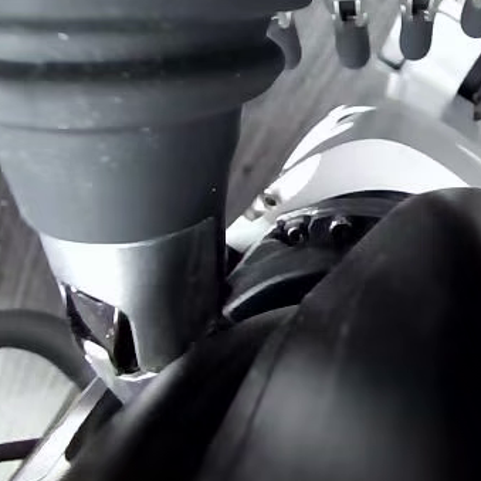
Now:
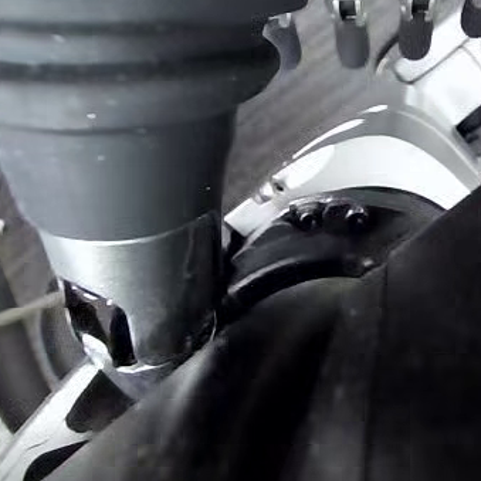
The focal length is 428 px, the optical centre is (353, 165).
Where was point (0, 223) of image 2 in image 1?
hidden
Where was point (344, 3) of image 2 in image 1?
on the gripper
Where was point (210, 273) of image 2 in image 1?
on the gripper
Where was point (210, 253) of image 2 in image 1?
on the gripper
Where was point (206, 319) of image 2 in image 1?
on the gripper
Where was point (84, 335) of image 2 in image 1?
on the gripper
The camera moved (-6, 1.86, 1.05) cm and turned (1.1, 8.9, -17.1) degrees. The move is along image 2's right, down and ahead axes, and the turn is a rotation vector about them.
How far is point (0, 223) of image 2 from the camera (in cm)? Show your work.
In image 1: hidden, so can't triangulate
Depth by eye ≈ 87.1 cm
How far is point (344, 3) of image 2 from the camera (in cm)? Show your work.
In image 1: it moves with the camera, so can't triangulate
Depth by eye ≈ 16.1 cm
